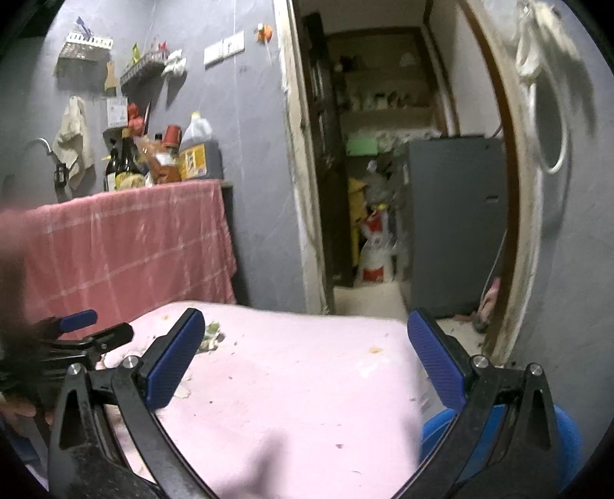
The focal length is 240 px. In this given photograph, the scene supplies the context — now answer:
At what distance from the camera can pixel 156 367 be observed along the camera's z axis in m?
0.06

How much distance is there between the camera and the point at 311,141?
0.66m

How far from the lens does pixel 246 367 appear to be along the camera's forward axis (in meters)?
0.25

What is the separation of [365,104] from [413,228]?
1273 mm

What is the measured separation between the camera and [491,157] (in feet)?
2.42

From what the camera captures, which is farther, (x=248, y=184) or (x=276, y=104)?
(x=248, y=184)

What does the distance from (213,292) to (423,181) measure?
2.865 ft

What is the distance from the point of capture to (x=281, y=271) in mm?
745

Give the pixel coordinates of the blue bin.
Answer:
(568, 441)

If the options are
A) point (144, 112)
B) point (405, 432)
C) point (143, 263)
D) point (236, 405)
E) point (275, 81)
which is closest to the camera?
point (405, 432)

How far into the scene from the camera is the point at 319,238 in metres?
0.72

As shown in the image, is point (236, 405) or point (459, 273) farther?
point (459, 273)

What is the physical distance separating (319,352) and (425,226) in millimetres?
840

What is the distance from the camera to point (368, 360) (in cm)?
22.9

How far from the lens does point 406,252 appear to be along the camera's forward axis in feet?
3.66

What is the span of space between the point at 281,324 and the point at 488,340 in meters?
0.89

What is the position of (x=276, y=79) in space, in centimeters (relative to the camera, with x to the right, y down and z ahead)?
(-7.7, -49.8, 58.7)

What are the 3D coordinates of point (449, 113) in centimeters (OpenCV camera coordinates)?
(110.7, -97.9, 131.7)
